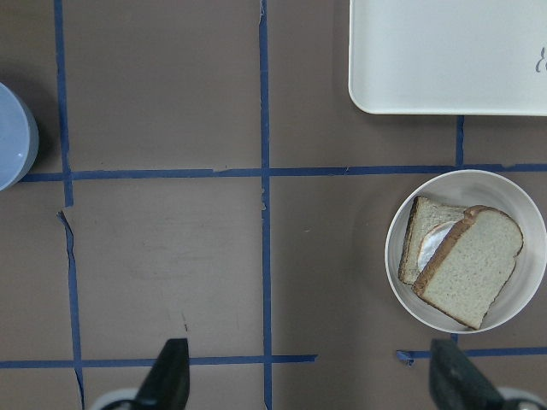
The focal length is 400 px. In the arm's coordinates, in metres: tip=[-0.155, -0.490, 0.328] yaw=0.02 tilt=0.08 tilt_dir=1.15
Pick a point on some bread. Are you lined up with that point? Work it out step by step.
Bread: at (472, 264)
Going straight down, the gripper lands at: (279, 241)
Gap right in the image: about 0.220 m
Gap up in the image: about -0.025 m
Image right, in the arm's axes = (cos(yaw), sin(yaw)) = (cos(0.02), sin(0.02)) = (1.000, 0.020)
Image up, in the arm's axes = (-sin(yaw), cos(yaw)) = (-0.020, 1.000)
Move = gap right * image right + gap up * image up = 0.220 * (1.000, 0.020) + (-0.025) * (-0.020, 1.000) = (0.221, -0.021) m
New position = tip + move = (-0.155, -0.490) + (0.221, -0.021) = (0.066, -0.511) m
Distance to move = sqrt(0.221^2 + (-0.021)^2) = 0.222 m
Lined up (within 0.02 m)? 0.222 >= 0.02, so no
